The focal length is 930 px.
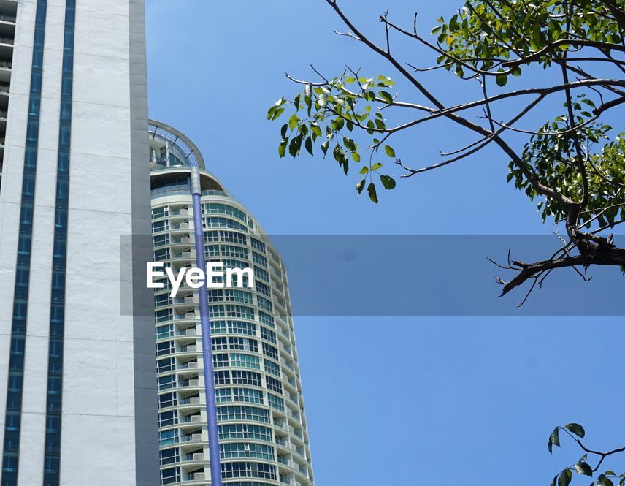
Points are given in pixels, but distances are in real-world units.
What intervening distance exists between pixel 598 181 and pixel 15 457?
123ft

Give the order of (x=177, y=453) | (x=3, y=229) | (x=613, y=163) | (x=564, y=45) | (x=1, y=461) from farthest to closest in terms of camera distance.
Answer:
(x=177, y=453)
(x=3, y=229)
(x=1, y=461)
(x=613, y=163)
(x=564, y=45)

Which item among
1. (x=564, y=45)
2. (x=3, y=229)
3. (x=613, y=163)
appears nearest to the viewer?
(x=564, y=45)

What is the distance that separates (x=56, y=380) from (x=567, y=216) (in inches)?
1620

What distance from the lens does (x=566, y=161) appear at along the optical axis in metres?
9.65

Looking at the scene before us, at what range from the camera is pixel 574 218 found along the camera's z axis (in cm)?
649

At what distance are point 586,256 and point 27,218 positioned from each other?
46509mm

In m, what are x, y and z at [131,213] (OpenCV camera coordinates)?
(-10.12, -1.64, 51.85)

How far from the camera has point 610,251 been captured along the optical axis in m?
6.46

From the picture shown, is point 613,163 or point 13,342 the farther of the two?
point 13,342

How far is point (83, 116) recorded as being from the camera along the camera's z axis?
54521 millimetres

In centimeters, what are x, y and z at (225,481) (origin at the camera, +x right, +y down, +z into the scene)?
(-725, 1985, 7664)

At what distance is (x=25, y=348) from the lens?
45.0 meters

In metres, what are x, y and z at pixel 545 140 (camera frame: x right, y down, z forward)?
(2.52, -1.10, 10.31)

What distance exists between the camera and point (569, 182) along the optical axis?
9571 mm

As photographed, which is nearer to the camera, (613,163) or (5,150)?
(613,163)

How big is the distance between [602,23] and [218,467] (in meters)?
53.0

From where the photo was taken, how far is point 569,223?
6.48m

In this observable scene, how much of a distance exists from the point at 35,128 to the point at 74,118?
2.44 metres

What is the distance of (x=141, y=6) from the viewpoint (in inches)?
2439

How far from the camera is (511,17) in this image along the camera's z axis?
7.42 meters

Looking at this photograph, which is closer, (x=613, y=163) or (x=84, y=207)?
(x=613, y=163)

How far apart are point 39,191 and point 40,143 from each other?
332cm
